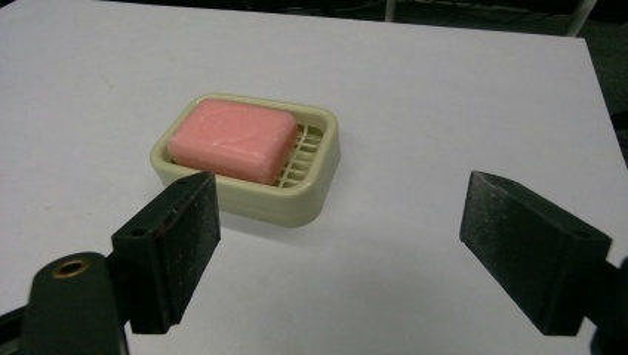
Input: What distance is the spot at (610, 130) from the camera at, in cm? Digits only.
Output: 24.8
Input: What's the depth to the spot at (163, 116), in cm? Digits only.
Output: 29.8
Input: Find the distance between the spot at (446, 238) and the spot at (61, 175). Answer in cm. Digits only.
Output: 29.7
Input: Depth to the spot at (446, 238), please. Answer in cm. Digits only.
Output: 20.1
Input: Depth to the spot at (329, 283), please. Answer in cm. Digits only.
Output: 18.9
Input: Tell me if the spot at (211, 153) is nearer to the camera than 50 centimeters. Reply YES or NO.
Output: YES
